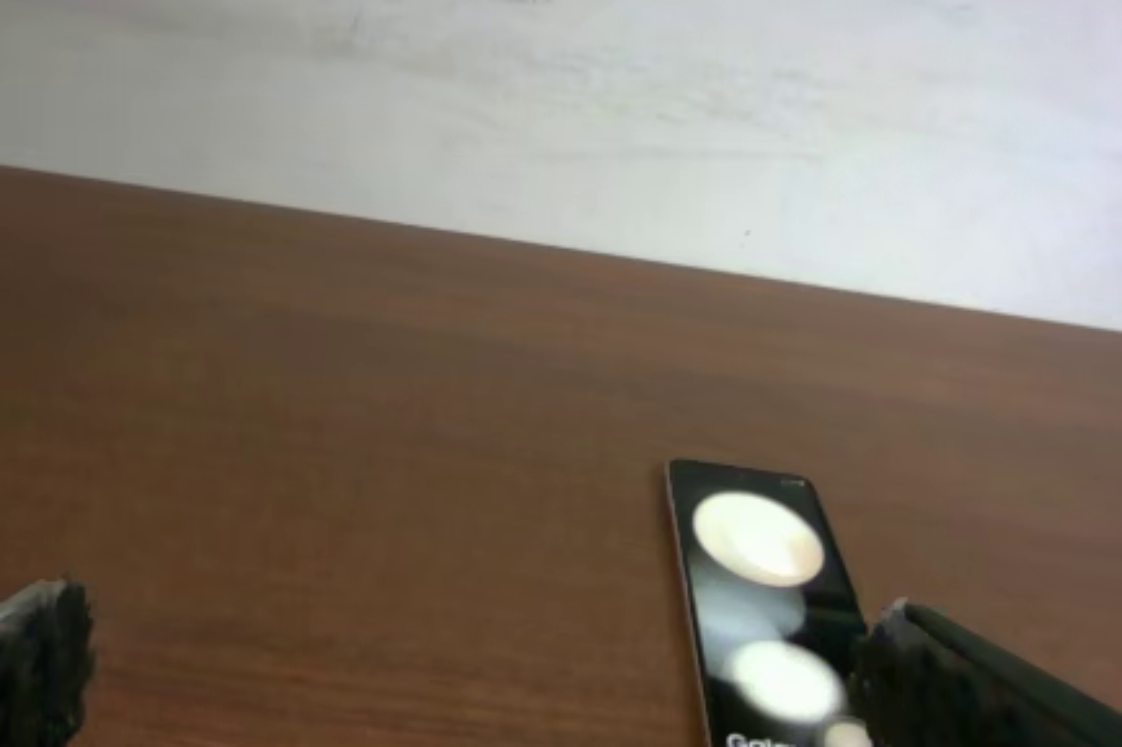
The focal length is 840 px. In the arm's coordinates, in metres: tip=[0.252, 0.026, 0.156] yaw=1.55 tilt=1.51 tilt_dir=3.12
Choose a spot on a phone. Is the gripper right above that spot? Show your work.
Phone: pixel (776, 616)
Spot straight below the gripper: below the picture
Offset right in the picture ≈ 0.129 m
Offset up in the picture ≈ 0.167 m
Picture right, in the arm's axes = (cos(yaw), sin(yaw)) = (cos(1.55), sin(1.55)) = (0.021, 1.000)
Picture up, in the arm's axes = (-sin(yaw), cos(yaw)) = (-1.000, 0.021)
Move = offset right × picture right + offset up × picture up = 0.129 × (0.021, 1.000) + 0.167 × (-1.000, 0.021) = (-0.164, 0.133) m
Goal = tip + move = (0.252, 0.026) + (-0.164, 0.133) = (0.088, 0.159) m
Length of the move = √((-0.164)² + 0.133²) = 0.211 m
Lined up (within 0.02 m)? 0.211 ≥ 0.02, so no
